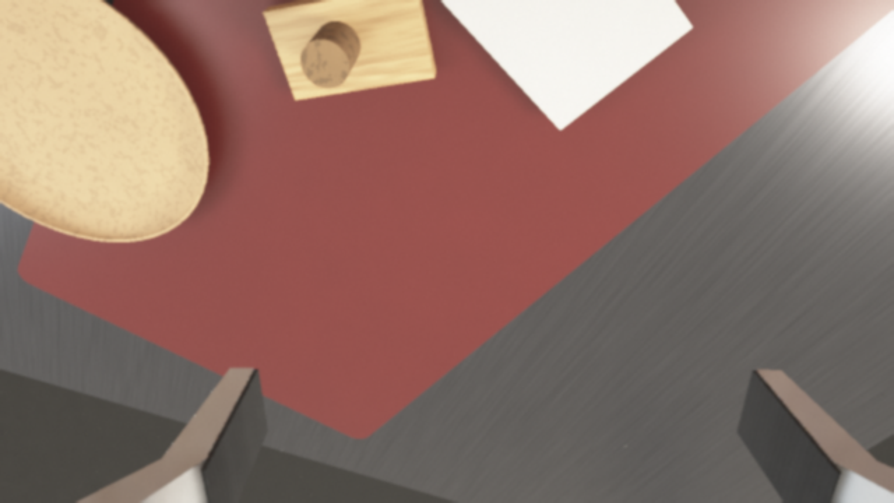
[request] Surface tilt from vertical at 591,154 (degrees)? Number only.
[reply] 90
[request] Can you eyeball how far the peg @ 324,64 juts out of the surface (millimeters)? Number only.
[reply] 27
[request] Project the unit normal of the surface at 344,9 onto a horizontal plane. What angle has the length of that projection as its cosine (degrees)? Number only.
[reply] 90
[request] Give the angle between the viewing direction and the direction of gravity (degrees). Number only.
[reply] 38
